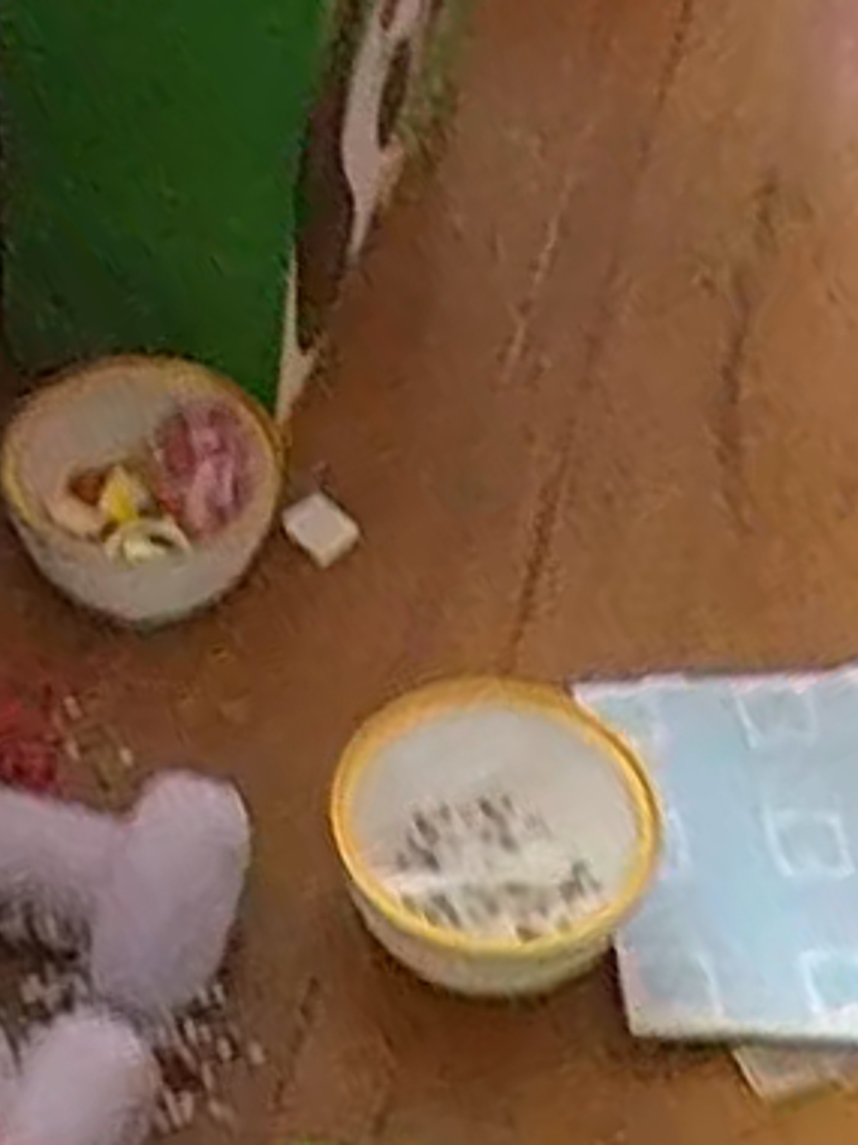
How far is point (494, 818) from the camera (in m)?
0.57
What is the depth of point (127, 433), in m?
0.65
